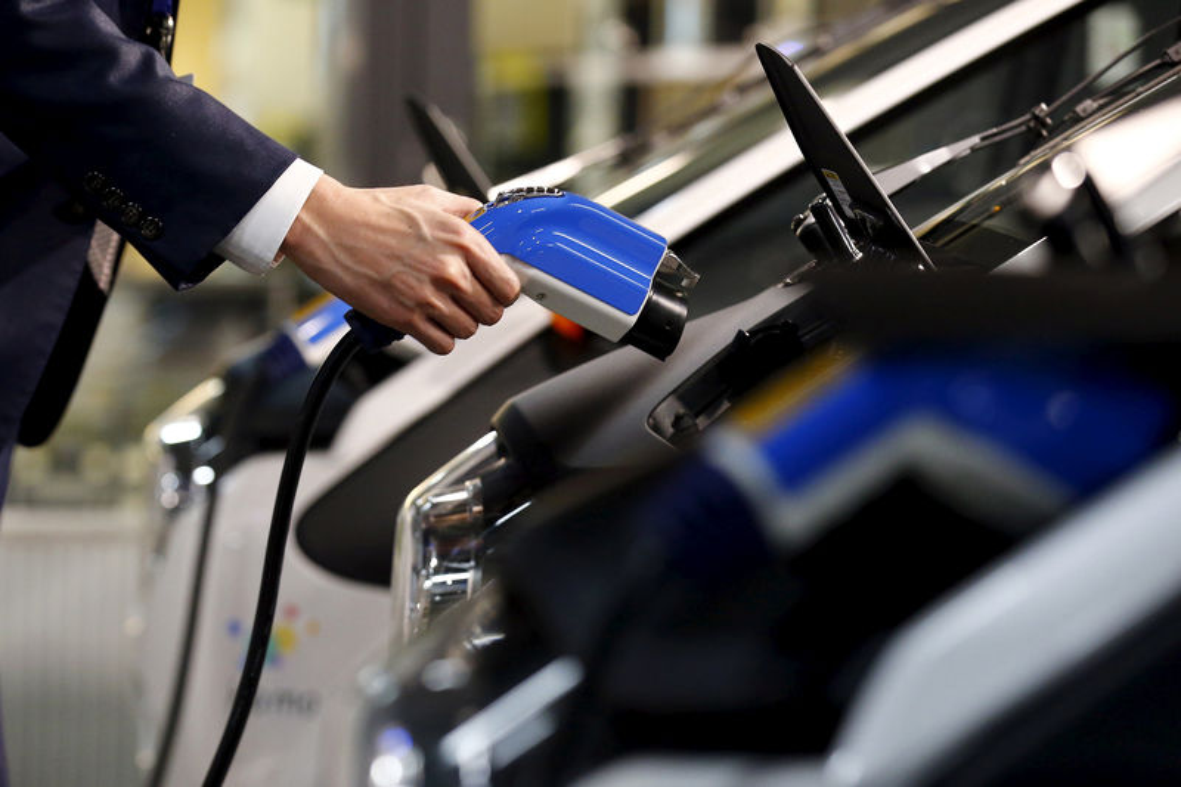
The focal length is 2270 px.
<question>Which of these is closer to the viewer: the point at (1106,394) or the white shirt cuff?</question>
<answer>The point at (1106,394).</answer>
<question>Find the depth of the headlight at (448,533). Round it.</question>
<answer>1.6 m.</answer>
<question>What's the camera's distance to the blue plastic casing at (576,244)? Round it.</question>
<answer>1.6 m.</answer>
